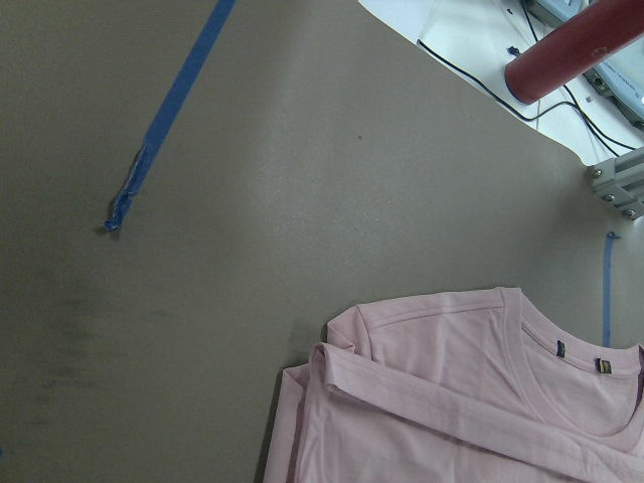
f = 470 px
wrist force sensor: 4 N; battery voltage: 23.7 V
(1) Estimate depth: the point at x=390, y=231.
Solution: 329 millimetres
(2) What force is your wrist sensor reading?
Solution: My wrist force sensor is reading 4 N.
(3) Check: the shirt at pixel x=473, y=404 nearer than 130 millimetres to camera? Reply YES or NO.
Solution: NO
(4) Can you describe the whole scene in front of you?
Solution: A light pink shirt lies partly folded on a flat grey-brown surface marked with strips of blue tape. At the top right, past the edge of the surface, there are a dark red cylinder, black cables and grey metal parts against a white background.
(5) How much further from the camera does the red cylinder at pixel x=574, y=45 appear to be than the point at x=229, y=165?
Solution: 266 millimetres
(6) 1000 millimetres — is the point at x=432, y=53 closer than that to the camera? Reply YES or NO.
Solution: YES
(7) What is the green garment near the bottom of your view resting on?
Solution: The garment is actually pink, and it is resting on a flat grey-brown surface.
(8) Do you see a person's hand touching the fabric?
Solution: No, there is no hand touching the fabric.
